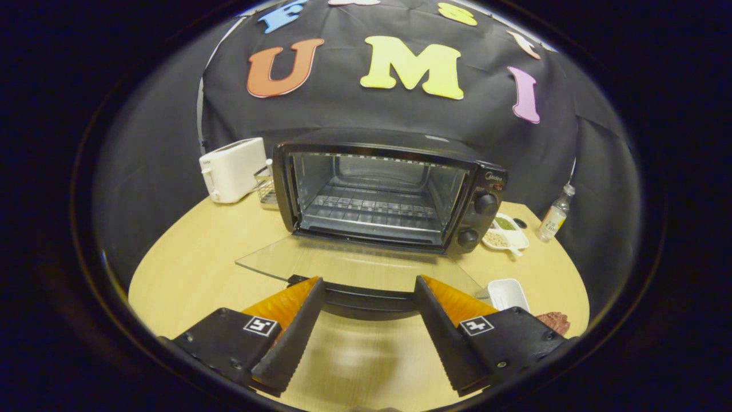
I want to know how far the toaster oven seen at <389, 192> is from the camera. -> 43.3 cm
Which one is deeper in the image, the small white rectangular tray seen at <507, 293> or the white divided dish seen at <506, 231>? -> the white divided dish
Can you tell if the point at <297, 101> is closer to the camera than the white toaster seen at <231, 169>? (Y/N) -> N
